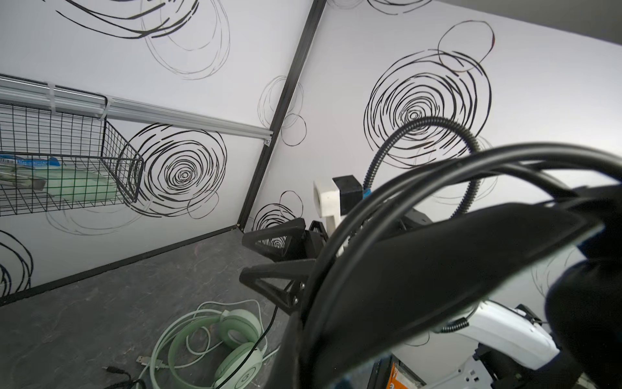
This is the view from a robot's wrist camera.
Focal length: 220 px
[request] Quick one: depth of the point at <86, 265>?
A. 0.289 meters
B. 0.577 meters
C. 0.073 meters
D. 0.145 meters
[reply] B.
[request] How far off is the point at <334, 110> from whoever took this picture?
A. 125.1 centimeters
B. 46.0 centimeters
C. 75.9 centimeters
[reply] C.
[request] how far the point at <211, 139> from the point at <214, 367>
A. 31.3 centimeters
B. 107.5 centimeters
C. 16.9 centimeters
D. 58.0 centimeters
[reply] D.
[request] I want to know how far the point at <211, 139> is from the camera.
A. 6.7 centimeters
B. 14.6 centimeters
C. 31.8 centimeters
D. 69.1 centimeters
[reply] D.
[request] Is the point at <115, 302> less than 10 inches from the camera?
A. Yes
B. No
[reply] B.
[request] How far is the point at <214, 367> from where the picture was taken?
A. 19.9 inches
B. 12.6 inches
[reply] A.
